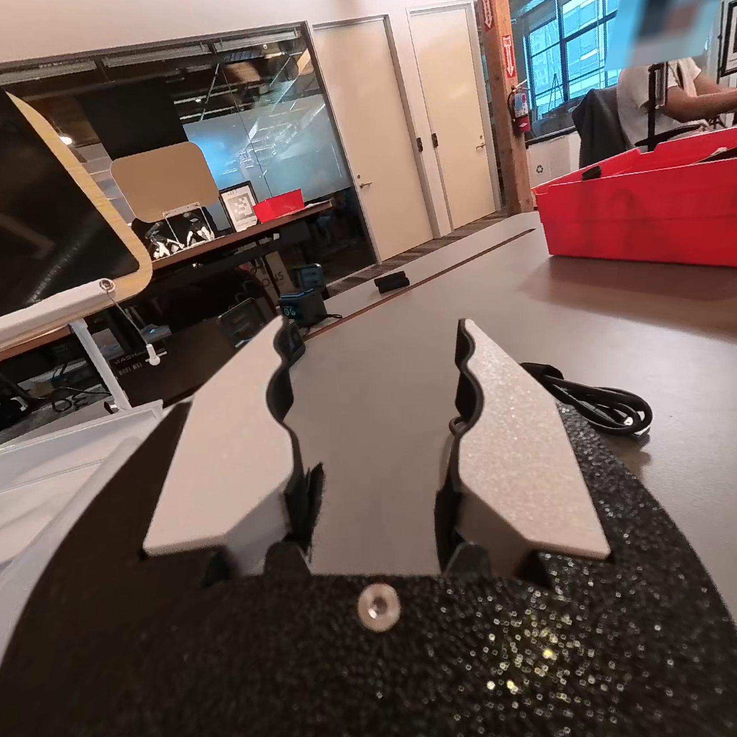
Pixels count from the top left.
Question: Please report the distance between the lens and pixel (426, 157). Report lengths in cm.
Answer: Around 435.4cm.

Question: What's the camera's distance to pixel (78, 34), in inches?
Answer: Around 106.9in.

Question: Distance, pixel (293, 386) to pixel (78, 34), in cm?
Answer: Around 404.8cm.

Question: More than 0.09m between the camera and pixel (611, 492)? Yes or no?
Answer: No.

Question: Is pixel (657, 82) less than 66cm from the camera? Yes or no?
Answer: No.

